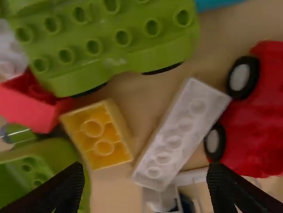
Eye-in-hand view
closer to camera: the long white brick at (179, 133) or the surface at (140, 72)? surface at (140, 72)
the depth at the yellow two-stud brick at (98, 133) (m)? 0.116
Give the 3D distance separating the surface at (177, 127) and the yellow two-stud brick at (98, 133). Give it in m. 0.055
